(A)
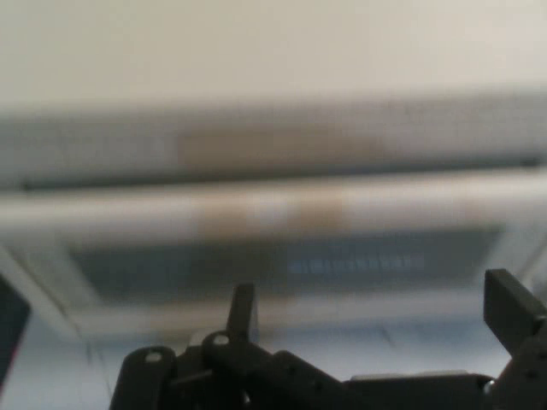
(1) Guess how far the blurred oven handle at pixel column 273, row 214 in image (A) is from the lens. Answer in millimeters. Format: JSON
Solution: {"value_mm": 281}
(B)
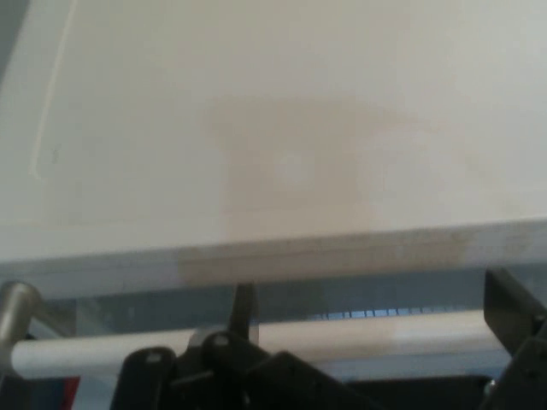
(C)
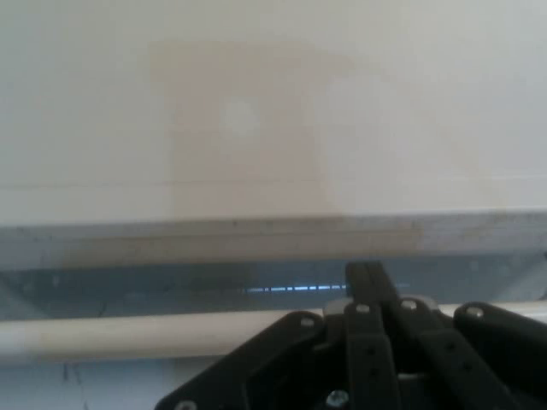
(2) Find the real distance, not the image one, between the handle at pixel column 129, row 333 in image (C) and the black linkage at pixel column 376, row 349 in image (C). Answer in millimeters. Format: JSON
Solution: {"value_mm": 159}
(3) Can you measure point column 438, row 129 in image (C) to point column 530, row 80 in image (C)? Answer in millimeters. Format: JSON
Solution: {"value_mm": 64}
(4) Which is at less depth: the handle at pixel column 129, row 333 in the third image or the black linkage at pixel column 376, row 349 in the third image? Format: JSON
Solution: {"value": "black linkage"}
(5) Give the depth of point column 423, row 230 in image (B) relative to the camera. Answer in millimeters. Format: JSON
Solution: {"value_mm": 278}
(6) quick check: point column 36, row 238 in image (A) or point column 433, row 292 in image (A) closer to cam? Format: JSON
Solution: {"value": "point column 36, row 238 in image (A)"}
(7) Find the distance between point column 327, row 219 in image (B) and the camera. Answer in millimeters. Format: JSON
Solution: {"value_mm": 283}
